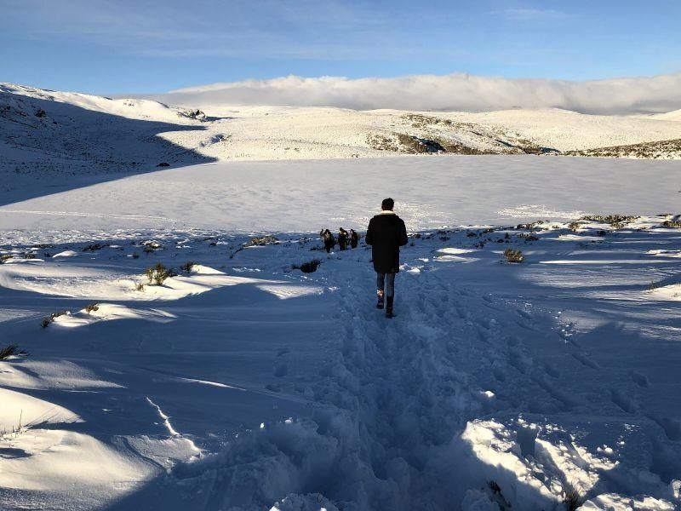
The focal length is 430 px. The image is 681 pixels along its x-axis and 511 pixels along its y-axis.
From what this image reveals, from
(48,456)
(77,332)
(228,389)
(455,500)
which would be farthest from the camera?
(77,332)

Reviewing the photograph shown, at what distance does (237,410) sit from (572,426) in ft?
8.61

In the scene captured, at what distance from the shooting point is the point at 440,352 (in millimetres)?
5016

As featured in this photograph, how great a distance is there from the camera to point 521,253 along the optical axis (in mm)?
10172

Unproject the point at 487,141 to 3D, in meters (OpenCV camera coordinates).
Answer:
(22.30, -17.26, 65.06)

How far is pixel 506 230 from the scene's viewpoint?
15.5 metres

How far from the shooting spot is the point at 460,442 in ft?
11.1

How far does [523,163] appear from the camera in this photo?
119ft

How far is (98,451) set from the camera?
258cm

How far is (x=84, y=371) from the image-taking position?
3.64 metres

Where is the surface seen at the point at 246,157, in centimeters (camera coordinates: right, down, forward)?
(-1134, -1175, 5166)

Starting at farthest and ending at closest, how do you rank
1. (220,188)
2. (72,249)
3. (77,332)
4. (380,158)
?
(380,158) > (220,188) > (72,249) > (77,332)

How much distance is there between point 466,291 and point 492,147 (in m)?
60.4

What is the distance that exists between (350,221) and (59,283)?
13181mm

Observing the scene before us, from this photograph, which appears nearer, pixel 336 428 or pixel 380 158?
pixel 336 428

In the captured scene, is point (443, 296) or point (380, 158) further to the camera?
point (380, 158)

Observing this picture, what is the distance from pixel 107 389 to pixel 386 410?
239 cm

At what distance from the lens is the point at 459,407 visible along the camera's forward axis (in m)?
3.87

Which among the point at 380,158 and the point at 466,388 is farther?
the point at 380,158

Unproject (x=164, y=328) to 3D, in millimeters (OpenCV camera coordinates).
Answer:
(-2095, 867, 5105)

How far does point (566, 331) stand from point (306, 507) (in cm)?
424

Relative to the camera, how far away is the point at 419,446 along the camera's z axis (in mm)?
3492

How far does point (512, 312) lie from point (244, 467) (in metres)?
4.70
